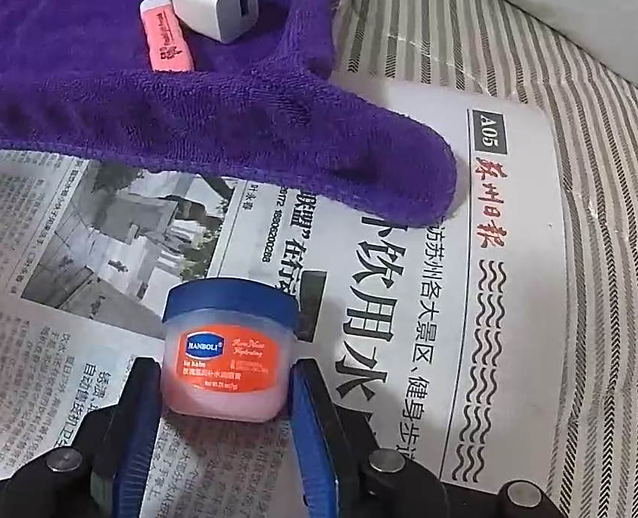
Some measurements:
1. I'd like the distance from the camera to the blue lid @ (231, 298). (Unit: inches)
4.5 inches
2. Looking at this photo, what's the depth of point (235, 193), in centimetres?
15.4 centimetres
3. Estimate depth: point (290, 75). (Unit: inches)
4.9 inches
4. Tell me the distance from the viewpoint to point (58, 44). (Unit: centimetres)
18.6 centimetres
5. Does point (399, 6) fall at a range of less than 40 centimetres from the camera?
Yes
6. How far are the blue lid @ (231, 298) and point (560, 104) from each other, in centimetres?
17.7 centimetres
